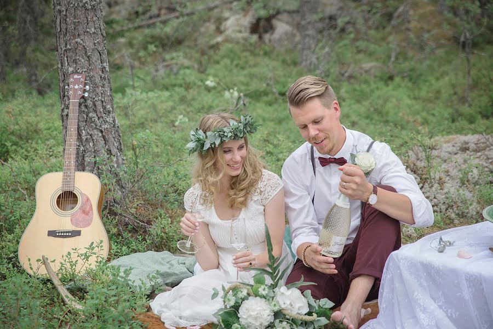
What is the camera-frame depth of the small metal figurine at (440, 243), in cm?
247.5
